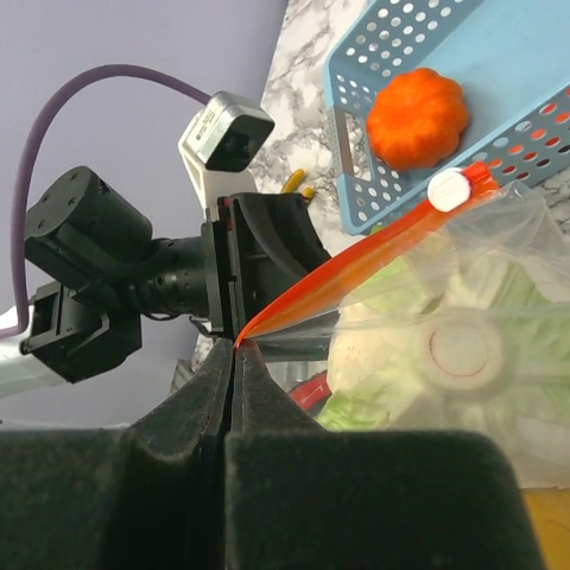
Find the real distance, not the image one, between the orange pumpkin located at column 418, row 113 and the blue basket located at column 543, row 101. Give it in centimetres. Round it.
13 cm
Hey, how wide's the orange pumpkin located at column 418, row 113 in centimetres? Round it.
8 cm
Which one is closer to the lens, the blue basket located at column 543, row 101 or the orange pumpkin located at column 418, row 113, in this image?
The blue basket
